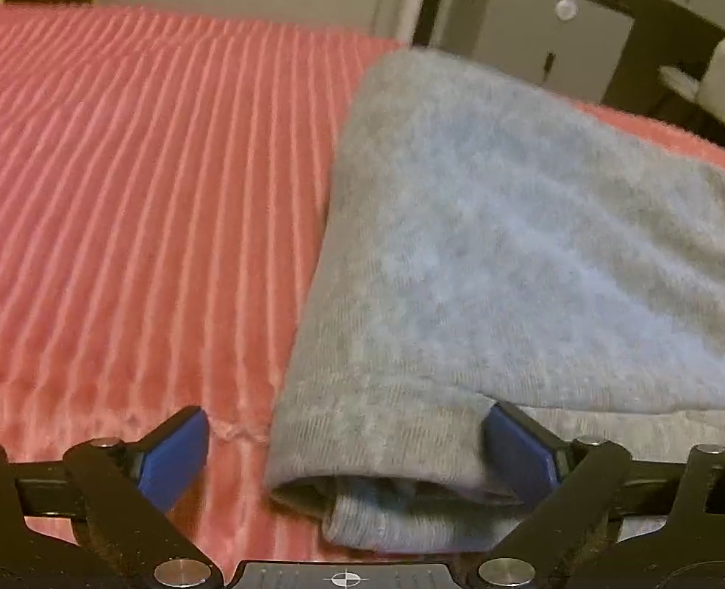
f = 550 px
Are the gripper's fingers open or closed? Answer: Open
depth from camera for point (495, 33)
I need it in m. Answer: 1.216m from the camera.
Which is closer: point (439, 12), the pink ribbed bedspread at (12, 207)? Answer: The pink ribbed bedspread at (12, 207).
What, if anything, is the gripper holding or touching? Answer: Apparently touching the grey cloth
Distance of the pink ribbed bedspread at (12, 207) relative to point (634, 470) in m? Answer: It's about 0.278m.
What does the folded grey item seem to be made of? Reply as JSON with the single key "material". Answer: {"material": "fabric"}
